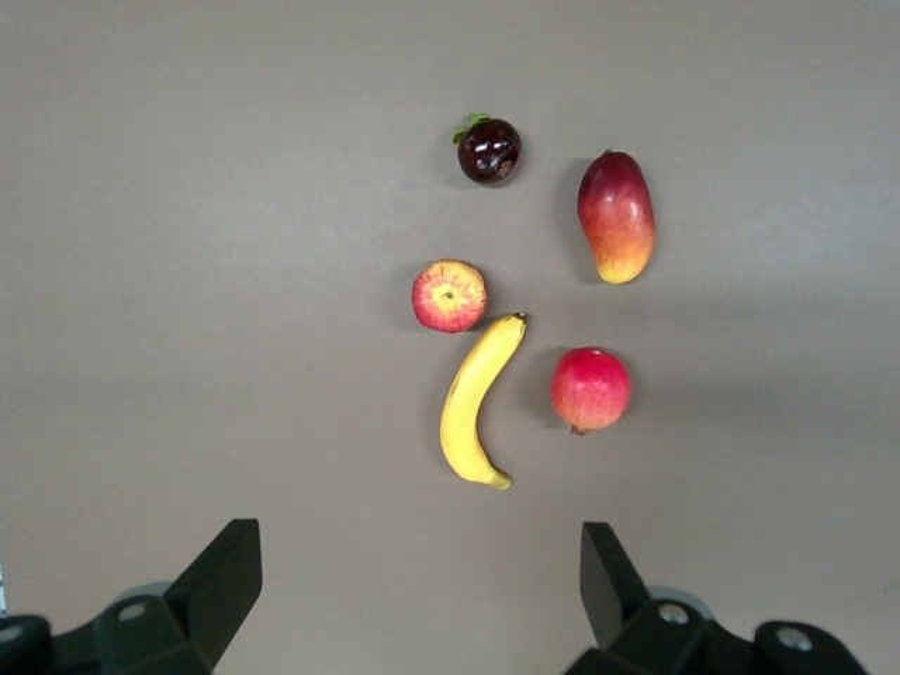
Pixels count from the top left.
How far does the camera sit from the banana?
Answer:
approximately 0.567 metres
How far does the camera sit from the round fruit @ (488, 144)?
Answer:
approximately 0.504 metres
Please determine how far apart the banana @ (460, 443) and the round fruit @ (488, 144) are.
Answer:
approximately 0.297 metres
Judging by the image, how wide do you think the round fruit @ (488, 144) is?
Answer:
approximately 0.060 metres
